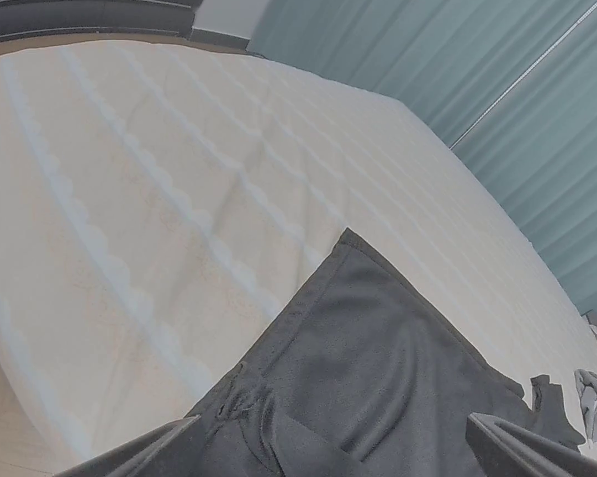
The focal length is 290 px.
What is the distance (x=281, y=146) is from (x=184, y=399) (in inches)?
12.34

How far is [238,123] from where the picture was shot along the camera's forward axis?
358 mm

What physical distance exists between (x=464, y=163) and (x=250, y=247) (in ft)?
5.000

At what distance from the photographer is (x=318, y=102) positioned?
0.577 metres

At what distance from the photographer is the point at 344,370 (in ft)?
0.640

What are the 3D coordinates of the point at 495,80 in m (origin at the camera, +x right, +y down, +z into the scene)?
(0.949, -0.838, 1.165)

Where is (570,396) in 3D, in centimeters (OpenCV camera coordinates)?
(57.8, 31.9, 38.1)

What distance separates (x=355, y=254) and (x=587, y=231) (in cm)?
165.3

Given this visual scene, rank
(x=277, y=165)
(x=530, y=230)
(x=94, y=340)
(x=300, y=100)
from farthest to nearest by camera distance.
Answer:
1. (x=530, y=230)
2. (x=300, y=100)
3. (x=277, y=165)
4. (x=94, y=340)

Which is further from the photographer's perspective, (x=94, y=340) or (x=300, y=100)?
(x=300, y=100)

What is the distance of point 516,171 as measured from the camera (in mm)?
1233

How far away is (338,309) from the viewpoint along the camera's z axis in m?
0.235

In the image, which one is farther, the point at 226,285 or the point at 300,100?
the point at 300,100

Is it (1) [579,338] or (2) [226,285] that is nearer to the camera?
(2) [226,285]

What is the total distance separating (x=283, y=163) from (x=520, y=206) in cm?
150.7

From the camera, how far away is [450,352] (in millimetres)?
266

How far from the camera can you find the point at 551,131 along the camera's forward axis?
1068 millimetres

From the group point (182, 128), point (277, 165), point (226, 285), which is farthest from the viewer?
point (277, 165)

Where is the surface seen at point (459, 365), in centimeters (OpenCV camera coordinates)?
(17.4, 13.6, 26.0)

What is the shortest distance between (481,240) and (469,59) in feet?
3.948

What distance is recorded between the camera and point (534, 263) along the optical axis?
845mm

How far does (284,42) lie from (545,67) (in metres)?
1.569

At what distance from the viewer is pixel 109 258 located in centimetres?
17.4
